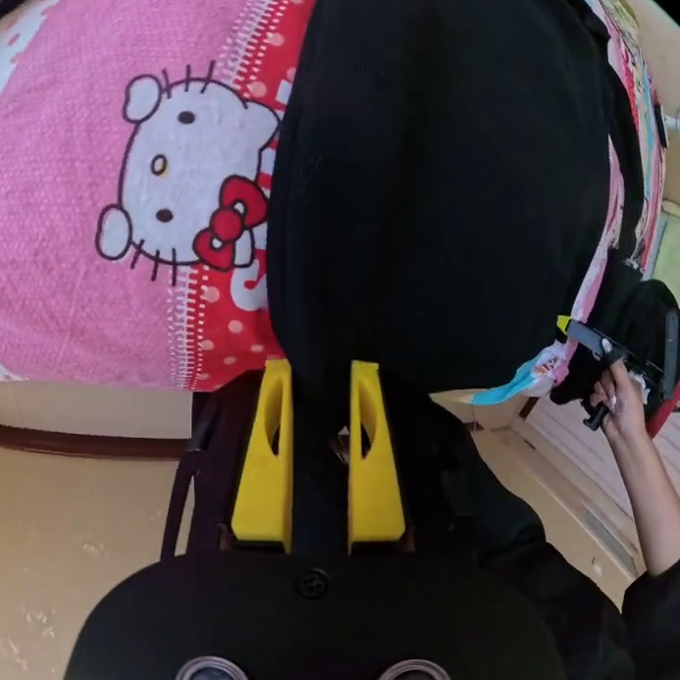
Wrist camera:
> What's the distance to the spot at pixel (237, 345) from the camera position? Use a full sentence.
The range from the camera to the spot at pixel (237, 345) is 5.8 in.
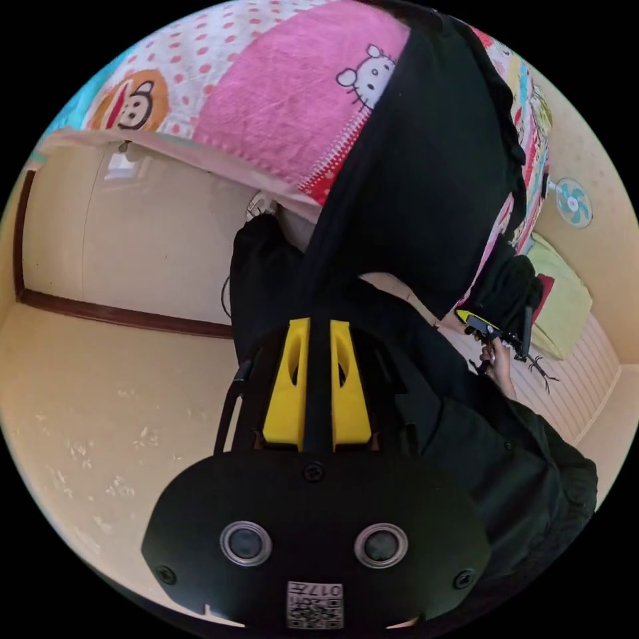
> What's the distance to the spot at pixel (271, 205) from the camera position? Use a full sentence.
The range from the camera to the spot at pixel (271, 205) is 25.2 in.
